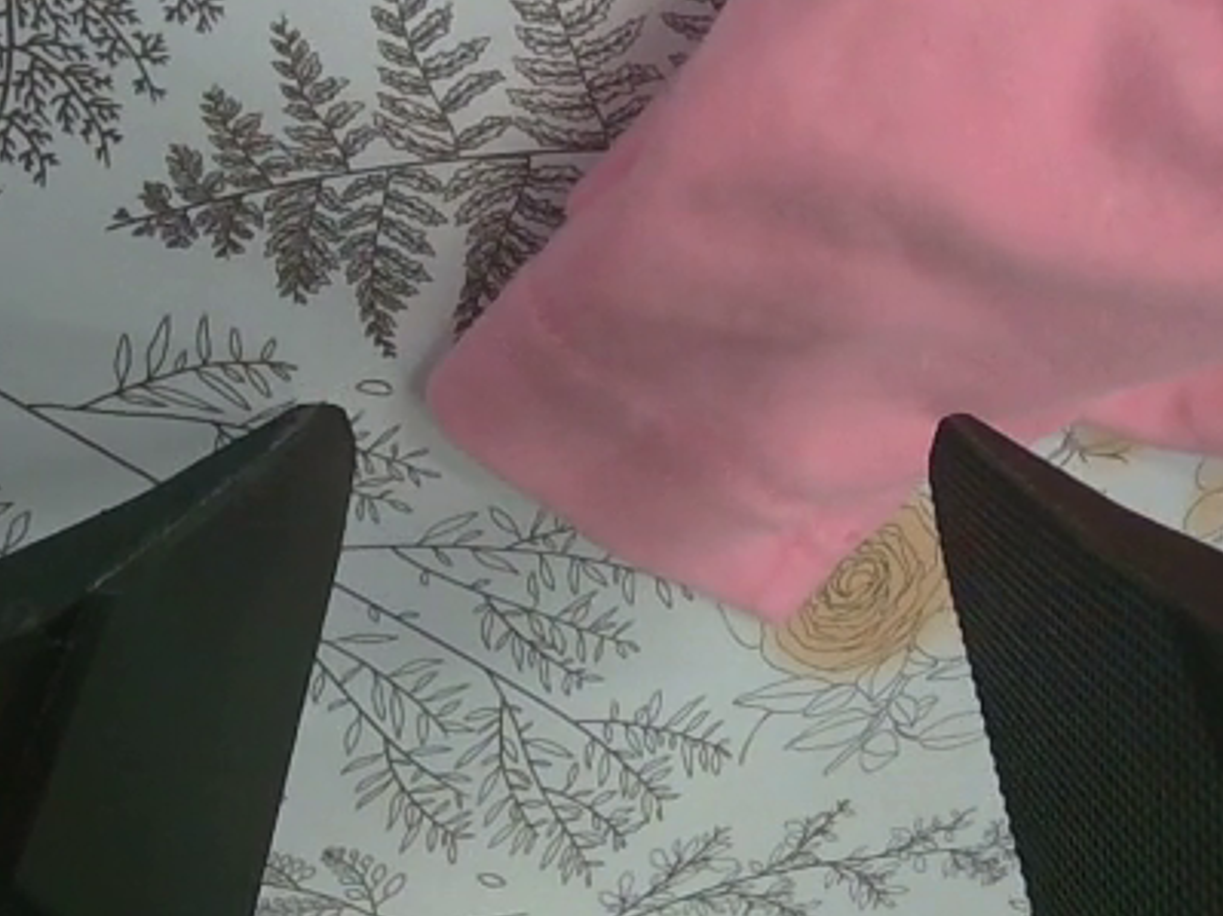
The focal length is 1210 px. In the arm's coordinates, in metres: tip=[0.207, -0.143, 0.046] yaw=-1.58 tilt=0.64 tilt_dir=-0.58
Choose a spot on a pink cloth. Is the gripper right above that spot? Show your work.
Pink cloth: pixel (1178, 99)
Spot straight below the gripper: (580, 383)
Offset right in the picture ≈ 0.064 m
Offset up in the picture ≈ 0.042 m
Picture right, in the arm's axes = (cos(yaw), sin(yaw)) = (cos(-1.58), sin(-1.58)) = (-0.009, -1.000)
Picture up, in the arm's axes = (-sin(yaw), cos(yaw)) = (1.000, -0.009)
Move = offset right * picture right + offset up * picture up = 0.064 * (-0.009, -1.000) + 0.042 * (1.000, -0.009) = (0.041, -0.064) m
Goal = tip + move = (0.207, -0.143) + (0.041, -0.064) = (0.248, -0.207) m
Length of the move = sqrt(0.041^2 + (-0.064)^2) = 0.076 m
Lined up (within 0.02 m)? 0.076 >= 0.02, so no
